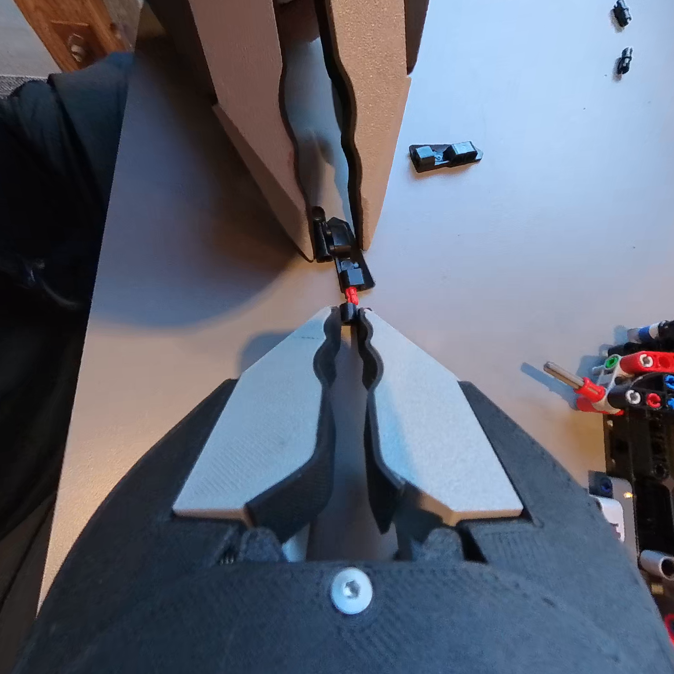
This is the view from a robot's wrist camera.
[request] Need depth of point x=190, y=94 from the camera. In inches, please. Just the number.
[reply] 7.3
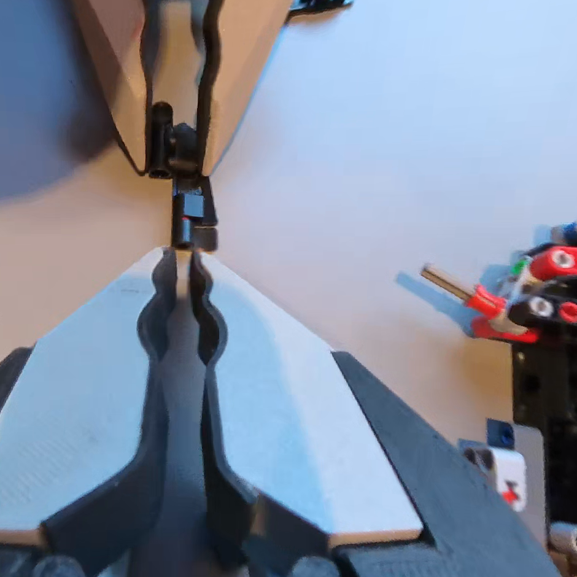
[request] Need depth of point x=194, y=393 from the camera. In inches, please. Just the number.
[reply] 5.7
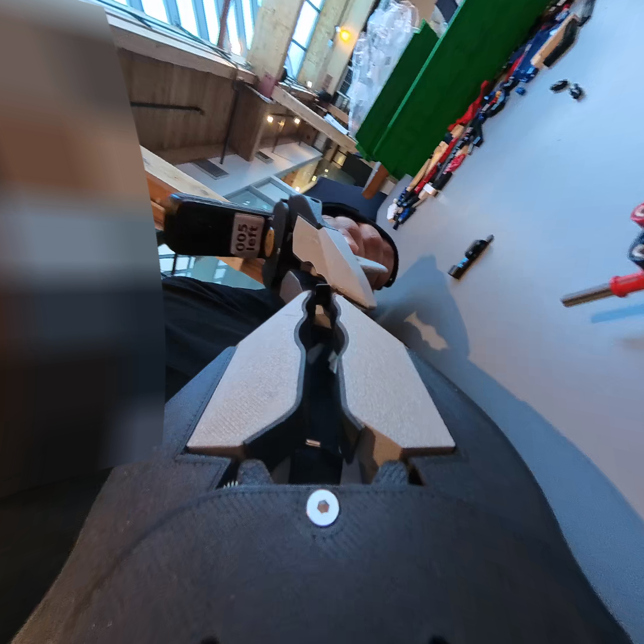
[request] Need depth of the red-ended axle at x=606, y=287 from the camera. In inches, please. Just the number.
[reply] 3.5
